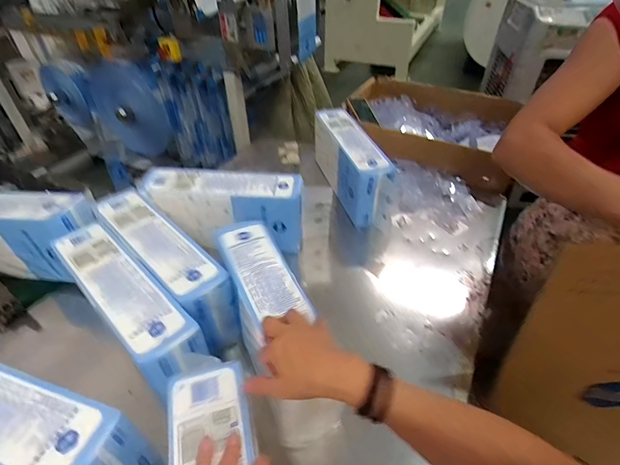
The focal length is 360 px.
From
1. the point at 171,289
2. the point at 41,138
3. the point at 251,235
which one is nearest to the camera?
the point at 171,289

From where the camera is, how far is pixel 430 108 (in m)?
1.25

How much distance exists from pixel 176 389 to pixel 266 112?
143.0 centimetres

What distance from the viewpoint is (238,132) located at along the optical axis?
5.013 ft

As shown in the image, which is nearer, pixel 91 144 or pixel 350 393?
pixel 350 393

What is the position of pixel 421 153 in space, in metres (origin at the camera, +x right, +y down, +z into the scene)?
(0.325, -0.229, 1.036)

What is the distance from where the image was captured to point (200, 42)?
137.4 centimetres

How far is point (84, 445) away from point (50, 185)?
82.40 inches

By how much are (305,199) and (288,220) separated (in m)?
0.06

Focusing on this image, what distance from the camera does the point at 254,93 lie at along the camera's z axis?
160.6 centimetres

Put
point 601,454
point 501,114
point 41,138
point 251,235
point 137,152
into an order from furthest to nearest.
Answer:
1. point 41,138
2. point 137,152
3. point 501,114
4. point 601,454
5. point 251,235

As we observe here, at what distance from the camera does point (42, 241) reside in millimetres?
644

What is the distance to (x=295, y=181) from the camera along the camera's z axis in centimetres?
75.3

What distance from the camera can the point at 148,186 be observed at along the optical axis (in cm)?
73.4

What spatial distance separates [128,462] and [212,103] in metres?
1.44

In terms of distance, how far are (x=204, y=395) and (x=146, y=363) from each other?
94mm

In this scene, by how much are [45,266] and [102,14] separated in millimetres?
1286

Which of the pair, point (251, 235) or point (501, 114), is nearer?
point (251, 235)

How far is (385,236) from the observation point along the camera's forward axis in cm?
84.9

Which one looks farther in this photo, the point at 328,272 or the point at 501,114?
the point at 501,114

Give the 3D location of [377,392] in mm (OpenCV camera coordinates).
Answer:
(67, 157, 350)

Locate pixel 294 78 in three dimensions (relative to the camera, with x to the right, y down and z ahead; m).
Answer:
(-0.066, -0.672, 1.557)

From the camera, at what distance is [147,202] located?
69.6cm
